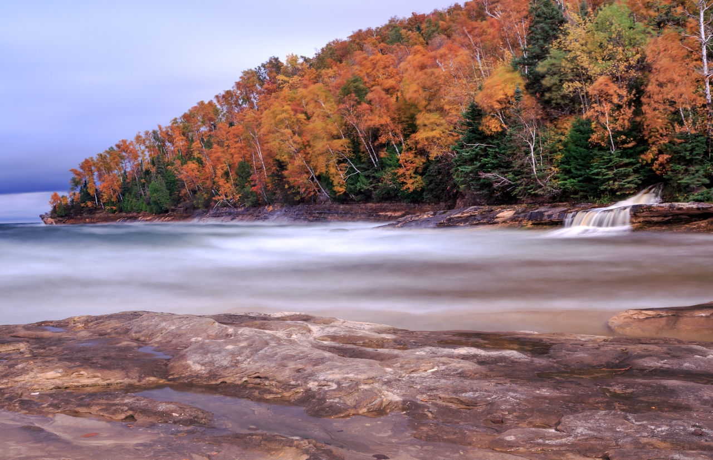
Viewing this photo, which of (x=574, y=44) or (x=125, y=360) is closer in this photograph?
(x=125, y=360)

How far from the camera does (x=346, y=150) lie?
153 ft

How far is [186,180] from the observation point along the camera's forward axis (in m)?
75.4

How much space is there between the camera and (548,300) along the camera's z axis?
8.80 meters

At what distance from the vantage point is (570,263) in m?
13.4

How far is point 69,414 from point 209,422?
947 millimetres

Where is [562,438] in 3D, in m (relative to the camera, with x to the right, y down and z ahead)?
(1.10, 1.11, 2.38)

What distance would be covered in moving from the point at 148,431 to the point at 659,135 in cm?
2699

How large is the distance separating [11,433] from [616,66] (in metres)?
31.2

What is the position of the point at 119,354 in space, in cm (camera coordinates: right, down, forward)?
(-223, 117, 417)

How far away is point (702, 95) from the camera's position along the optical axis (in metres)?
21.5

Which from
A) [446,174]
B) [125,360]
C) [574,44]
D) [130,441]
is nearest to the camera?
[130,441]

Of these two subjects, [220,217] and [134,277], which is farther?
[220,217]

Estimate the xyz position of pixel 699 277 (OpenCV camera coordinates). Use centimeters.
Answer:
(806, 110, 1041)

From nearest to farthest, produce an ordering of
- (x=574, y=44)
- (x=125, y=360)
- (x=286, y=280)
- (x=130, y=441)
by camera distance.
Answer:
(x=130, y=441)
(x=125, y=360)
(x=286, y=280)
(x=574, y=44)

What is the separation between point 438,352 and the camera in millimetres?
4176

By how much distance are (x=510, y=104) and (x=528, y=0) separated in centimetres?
2335

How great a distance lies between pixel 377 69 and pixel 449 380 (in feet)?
173

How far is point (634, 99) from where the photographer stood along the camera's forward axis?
25406mm

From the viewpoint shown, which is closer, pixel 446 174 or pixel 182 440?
pixel 182 440

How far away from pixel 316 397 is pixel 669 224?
68.1 feet

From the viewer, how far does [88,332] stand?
5.26 m

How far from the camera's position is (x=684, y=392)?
2.95 m
